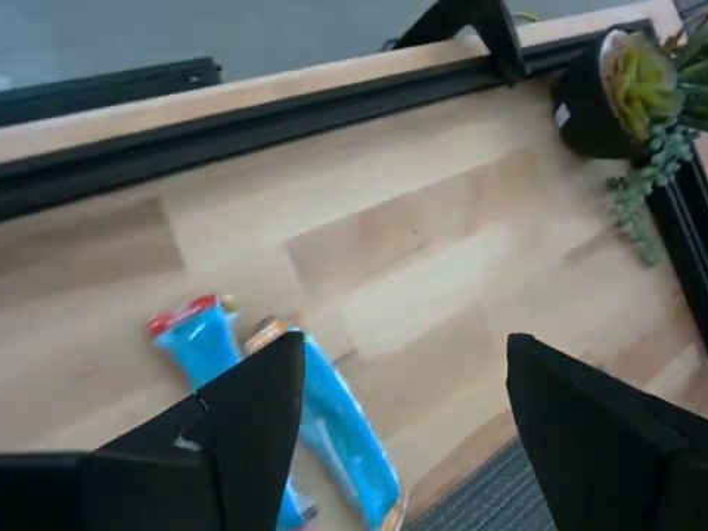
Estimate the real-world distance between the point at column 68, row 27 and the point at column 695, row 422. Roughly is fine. ~1298 millimetres
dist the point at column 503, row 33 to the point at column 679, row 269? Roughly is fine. My estimate is 269 millimetres.
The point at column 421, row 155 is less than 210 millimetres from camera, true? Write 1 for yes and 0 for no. 0
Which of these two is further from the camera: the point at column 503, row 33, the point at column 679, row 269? The point at column 679, row 269 is more distant.
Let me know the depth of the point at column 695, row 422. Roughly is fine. Depth: 64 millimetres.
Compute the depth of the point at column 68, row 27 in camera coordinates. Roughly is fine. Roughly 1040 millimetres from the viewpoint.
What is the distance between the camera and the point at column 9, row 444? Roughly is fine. 204 millimetres or so.
